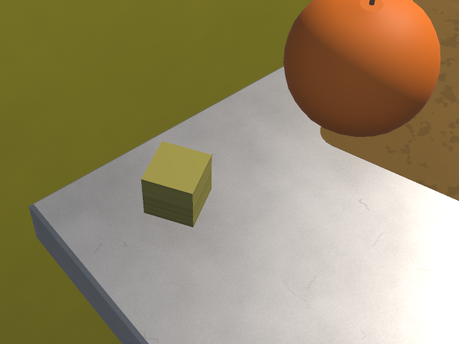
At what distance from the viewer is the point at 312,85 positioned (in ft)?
1.331

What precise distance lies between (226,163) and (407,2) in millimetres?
119

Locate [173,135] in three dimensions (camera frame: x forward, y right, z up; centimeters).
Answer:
(44.3, -2.9, 1.9)

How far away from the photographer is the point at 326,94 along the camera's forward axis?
0.403 metres

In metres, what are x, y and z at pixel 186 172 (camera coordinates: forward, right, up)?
(0.393, -0.020, 0.000)

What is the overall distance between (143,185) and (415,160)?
14.2 centimetres

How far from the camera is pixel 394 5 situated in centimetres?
40.3

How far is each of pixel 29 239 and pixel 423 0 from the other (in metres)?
0.379

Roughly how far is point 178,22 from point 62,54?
0.103 metres

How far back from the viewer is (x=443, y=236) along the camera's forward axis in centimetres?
40.4

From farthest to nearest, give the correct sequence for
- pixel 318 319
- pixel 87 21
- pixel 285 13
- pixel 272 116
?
pixel 285 13 > pixel 87 21 > pixel 272 116 > pixel 318 319

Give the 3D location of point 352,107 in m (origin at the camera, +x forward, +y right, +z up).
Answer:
(0.401, 0.058, 0.031)

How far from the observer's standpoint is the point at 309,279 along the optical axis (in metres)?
0.387

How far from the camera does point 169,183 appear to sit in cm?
38.9

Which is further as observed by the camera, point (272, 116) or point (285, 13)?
point (285, 13)

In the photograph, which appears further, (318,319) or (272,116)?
(272,116)

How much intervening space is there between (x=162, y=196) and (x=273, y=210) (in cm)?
5.6

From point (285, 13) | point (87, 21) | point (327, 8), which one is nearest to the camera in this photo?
point (327, 8)

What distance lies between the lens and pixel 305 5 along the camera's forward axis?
2.480 feet

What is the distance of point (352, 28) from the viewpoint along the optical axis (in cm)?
39.4

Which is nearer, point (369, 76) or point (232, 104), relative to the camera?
point (369, 76)

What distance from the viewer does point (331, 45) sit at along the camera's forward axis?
39.6 cm
